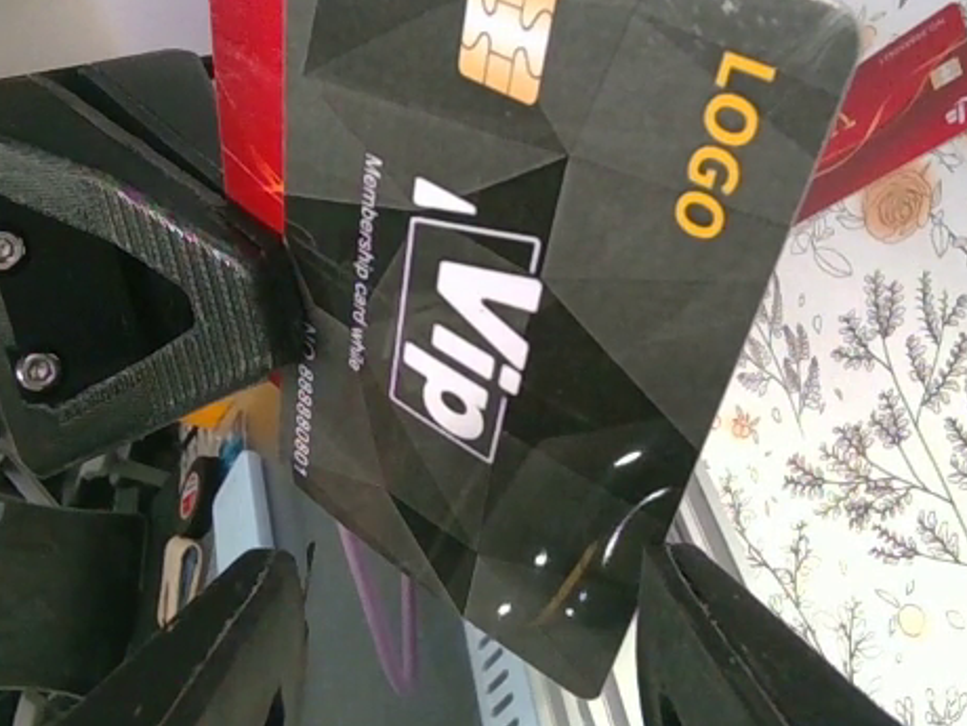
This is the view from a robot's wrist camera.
Relative to where the hand is now, is the red VIP card at (915, 104) left or right? -> right
If I wanted my jaws lined up with the black VIP credit card at (562, 99), how far would I slide sideways (centimeters)? -> 0.6 to the right
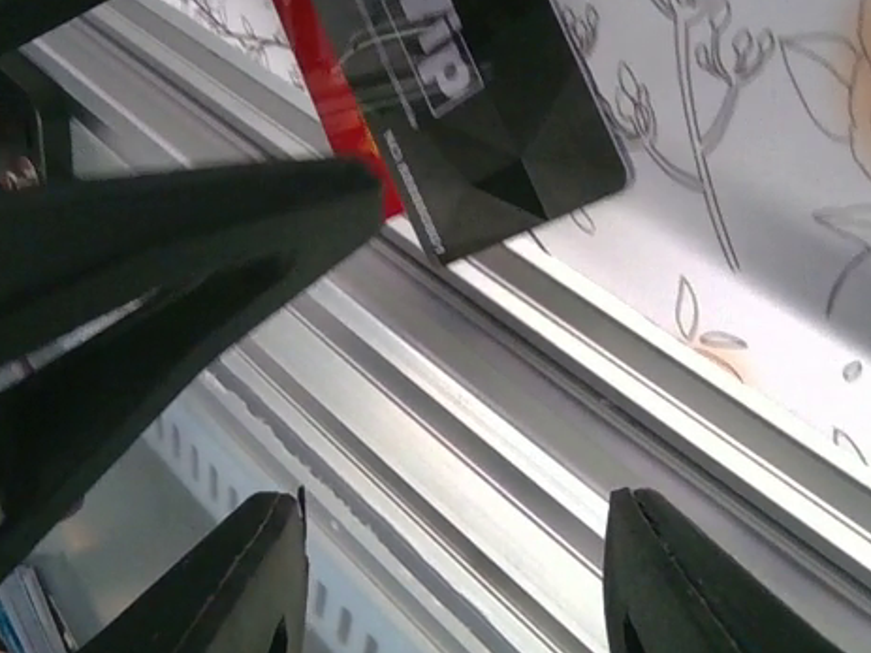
If I wanted my jaws lined up with the black VIP credit card, how far would I slide sideways (centimeters)? -> 0.6 to the left
